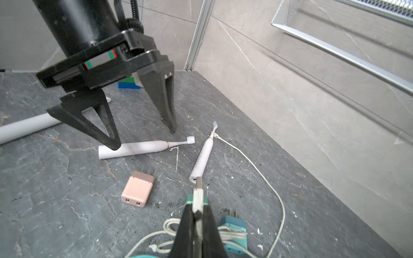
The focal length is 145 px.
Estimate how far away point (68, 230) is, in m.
0.20
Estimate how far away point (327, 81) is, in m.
0.43
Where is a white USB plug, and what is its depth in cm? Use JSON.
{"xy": [198, 196], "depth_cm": 8.8}
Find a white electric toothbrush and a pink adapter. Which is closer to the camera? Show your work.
White electric toothbrush: at (138, 149), depth: about 29.4 cm
Pink adapter: at (138, 191), depth: about 23.6 cm
Compare the depths: 23.6 < 29.4
Closer: pink adapter
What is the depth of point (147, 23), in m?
0.54
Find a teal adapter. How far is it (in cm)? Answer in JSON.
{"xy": [234, 225], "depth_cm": 25.5}
